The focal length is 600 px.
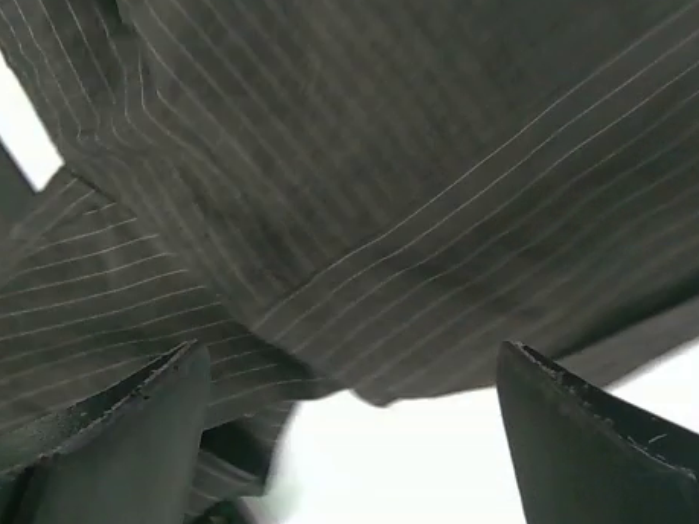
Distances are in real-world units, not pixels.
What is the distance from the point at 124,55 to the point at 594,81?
234 millimetres

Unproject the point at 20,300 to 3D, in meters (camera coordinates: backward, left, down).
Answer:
(-0.338, 0.185, 0.022)

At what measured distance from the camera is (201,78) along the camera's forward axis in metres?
0.31

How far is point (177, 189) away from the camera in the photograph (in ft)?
1.08

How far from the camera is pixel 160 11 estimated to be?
30.3cm

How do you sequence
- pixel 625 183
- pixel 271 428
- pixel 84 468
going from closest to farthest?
1. pixel 84 468
2. pixel 625 183
3. pixel 271 428

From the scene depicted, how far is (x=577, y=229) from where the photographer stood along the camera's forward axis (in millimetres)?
287

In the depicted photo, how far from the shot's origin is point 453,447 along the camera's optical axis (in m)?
0.34

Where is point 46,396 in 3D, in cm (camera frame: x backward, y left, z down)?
(-31.6, 16.0, 7.1)

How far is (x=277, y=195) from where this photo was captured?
322mm

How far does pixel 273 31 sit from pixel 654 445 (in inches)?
10.77

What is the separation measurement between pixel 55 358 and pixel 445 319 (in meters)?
0.21

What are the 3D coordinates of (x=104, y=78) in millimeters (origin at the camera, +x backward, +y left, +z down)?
(-322, 130, -97)

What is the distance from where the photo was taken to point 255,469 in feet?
1.15

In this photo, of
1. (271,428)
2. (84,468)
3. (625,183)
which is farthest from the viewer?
(271,428)

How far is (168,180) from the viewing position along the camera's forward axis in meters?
0.33

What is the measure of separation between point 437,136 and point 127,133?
0.17 m

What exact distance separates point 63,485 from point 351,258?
0.813 feet

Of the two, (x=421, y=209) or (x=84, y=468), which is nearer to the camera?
(x=84, y=468)

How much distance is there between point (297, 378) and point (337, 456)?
0.06 metres

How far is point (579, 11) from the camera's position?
0.27 m

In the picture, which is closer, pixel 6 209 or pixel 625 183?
pixel 625 183
